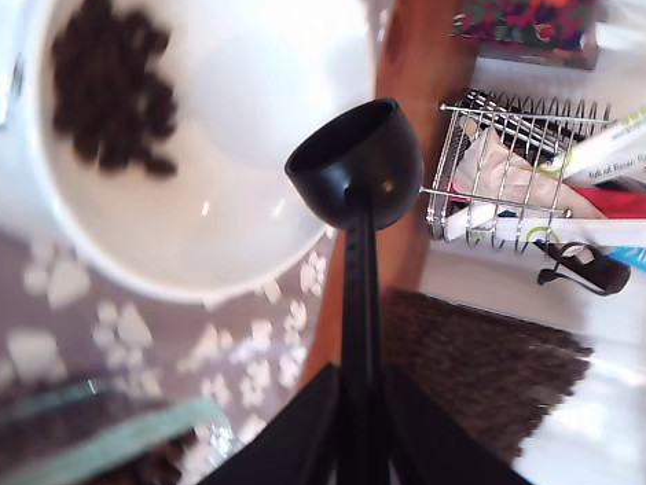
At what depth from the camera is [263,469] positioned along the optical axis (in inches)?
3.45

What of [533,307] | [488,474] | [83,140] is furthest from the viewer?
[533,307]

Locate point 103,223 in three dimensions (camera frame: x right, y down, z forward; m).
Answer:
(-0.066, -0.006, 0.193)

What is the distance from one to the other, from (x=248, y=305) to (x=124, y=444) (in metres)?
0.161

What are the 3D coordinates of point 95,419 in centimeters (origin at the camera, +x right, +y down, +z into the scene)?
(-8.7, 6.8, 24.3)

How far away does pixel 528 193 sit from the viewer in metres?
0.547

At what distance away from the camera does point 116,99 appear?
204 mm

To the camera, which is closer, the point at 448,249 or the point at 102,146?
the point at 102,146

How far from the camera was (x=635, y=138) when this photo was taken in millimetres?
514

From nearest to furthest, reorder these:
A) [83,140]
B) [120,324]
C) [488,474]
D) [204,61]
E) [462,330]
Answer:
1. [488,474]
2. [83,140]
3. [204,61]
4. [120,324]
5. [462,330]

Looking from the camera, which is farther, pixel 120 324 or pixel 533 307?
pixel 533 307

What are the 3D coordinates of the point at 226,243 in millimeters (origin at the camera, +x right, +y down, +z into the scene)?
(-35, 1, 229)

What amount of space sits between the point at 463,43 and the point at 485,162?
0.127 meters

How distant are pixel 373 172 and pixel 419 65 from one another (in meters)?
0.363

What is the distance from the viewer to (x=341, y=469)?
0.106 meters

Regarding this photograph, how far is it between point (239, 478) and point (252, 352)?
300 millimetres

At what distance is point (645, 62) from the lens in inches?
23.69

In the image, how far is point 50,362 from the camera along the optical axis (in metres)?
0.245

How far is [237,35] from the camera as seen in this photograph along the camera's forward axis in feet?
0.746

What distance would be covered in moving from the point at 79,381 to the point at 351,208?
0.145 metres

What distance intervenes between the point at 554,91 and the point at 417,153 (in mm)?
484

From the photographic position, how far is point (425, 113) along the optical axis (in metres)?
0.570

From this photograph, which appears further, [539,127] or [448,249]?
[448,249]
